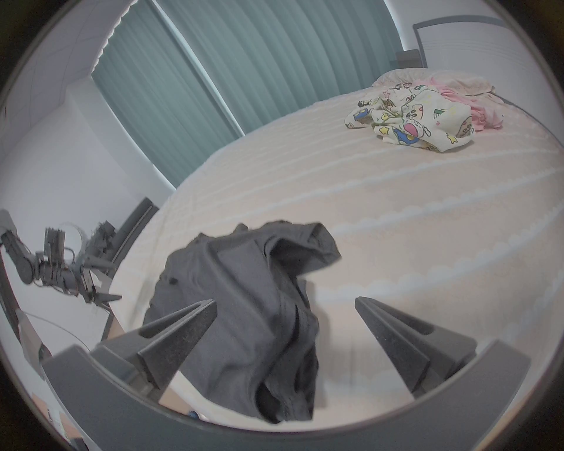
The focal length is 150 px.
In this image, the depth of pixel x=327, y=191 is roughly 22.7 cm.
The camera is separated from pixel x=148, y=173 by 175.8 cm.
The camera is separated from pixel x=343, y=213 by 18.7 cm.
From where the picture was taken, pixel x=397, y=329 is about 4.9 cm away.
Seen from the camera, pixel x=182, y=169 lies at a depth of 190.4 cm.
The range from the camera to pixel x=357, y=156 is 25.3 cm.
